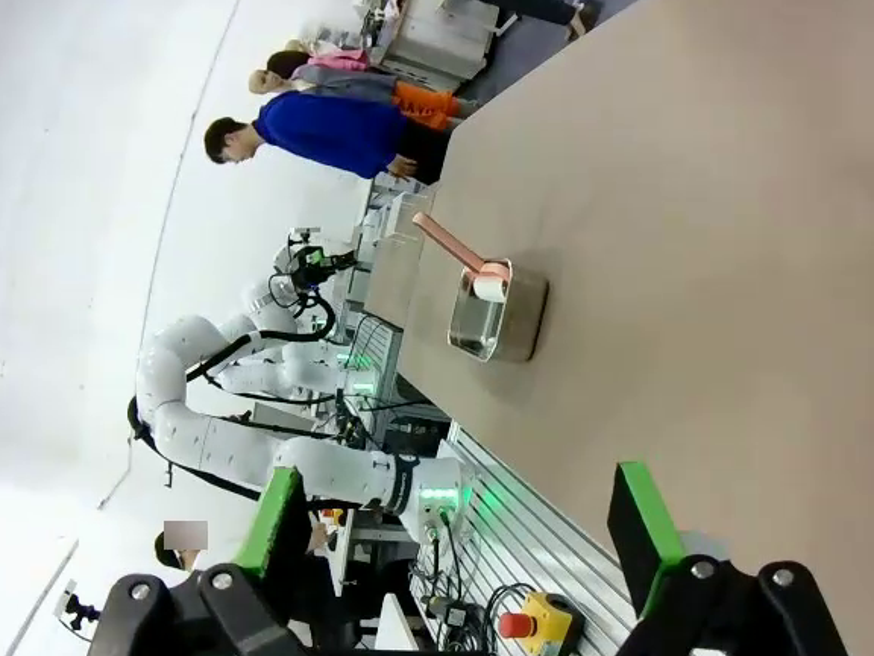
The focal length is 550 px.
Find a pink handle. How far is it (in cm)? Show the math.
Position in the image: (462, 254)
Opposite edges: (414, 214), (480, 268)
Size in pixels = sqrt((480 - 414)**2 + (268 - 214)**2) = 85 px
Physical size ~ 10.8 cm
Depth = focal length * physical size / size in pixels = 550 * 10.8 / 85 = 69.9 cm
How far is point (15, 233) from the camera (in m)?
3.609
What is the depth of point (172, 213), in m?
4.141
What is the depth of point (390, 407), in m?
2.190
